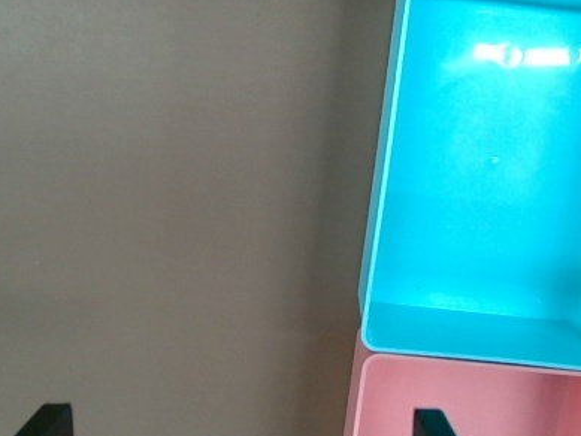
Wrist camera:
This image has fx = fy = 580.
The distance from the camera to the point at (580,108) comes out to 0.545 metres.
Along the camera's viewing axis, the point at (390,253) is 0.567 metres out.
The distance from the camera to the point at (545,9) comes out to 0.528 metres.
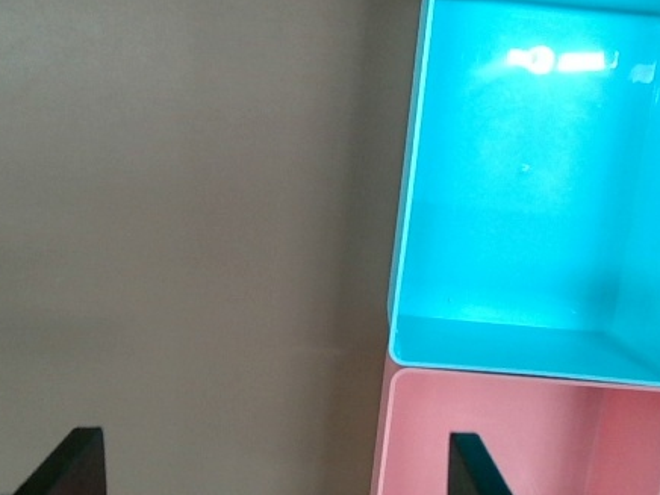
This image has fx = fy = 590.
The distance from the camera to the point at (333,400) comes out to 0.588 metres.
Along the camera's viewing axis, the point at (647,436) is 0.526 metres out.
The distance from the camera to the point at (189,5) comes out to 0.507 metres.
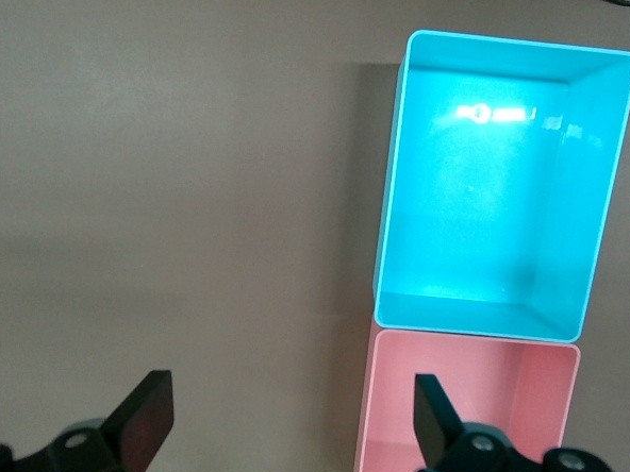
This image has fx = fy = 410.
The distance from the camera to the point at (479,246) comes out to 0.552 metres.
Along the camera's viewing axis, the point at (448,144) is 0.529 metres out.
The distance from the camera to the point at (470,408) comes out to 0.593 metres.
